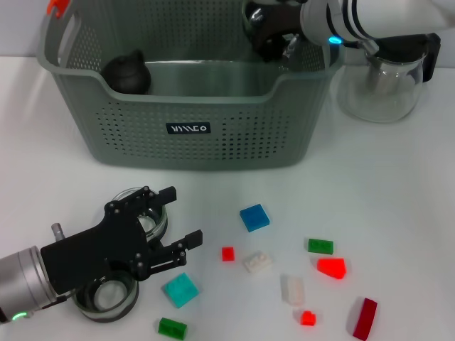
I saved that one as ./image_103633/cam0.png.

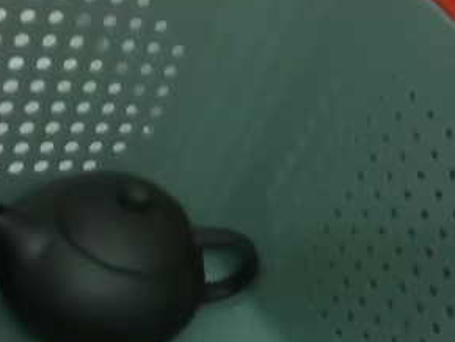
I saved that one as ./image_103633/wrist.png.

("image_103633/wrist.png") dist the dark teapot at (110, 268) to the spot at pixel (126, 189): 39 mm.
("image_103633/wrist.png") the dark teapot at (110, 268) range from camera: 344 mm.
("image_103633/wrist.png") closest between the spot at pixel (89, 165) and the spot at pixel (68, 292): The spot at pixel (68, 292).
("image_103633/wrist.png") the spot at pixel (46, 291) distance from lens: 342 mm.
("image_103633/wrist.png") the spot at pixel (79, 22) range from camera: 345 mm.
